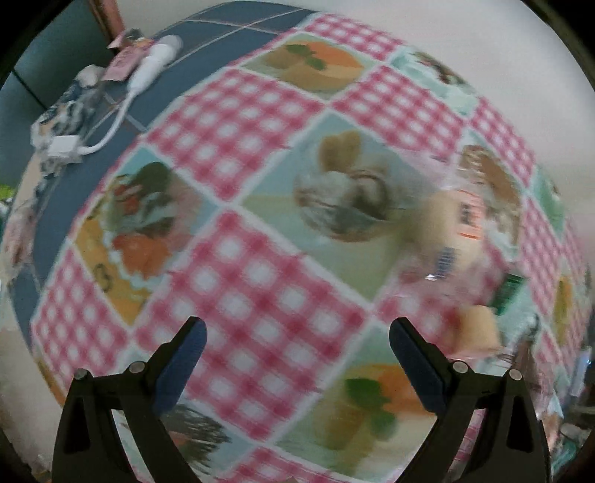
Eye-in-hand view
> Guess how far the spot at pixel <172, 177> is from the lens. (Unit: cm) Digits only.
13.9
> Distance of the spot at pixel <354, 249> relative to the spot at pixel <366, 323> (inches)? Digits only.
1.8
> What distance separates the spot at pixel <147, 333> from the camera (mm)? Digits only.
118
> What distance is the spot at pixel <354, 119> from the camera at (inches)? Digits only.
6.1
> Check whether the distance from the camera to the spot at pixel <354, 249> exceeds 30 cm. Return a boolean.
False
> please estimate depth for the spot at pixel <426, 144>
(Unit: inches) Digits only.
6.0
